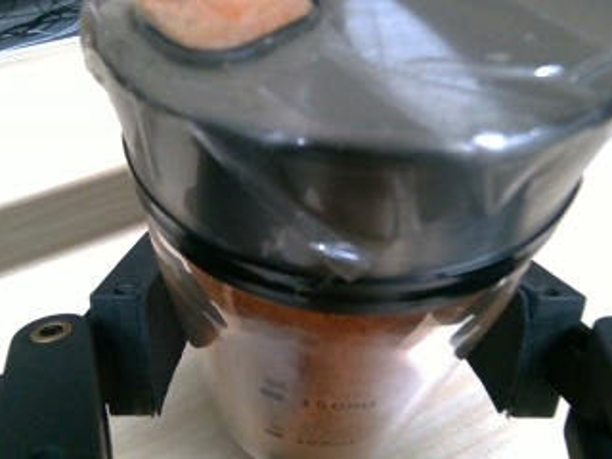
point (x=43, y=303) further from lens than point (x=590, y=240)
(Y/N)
N
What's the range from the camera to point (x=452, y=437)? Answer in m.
0.147 meters
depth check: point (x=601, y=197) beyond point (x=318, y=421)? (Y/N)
Y
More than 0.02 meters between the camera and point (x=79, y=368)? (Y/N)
Y
